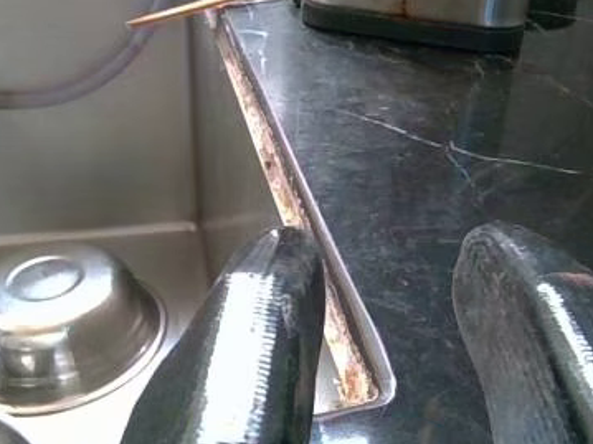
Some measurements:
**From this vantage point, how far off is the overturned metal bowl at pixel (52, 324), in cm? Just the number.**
44.6

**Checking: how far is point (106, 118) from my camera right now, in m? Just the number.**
0.519

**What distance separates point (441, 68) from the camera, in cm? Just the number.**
28.2

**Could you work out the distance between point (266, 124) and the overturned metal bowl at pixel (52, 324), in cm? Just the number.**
28.1

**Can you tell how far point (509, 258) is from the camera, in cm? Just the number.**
8.3

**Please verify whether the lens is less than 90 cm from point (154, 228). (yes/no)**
Yes

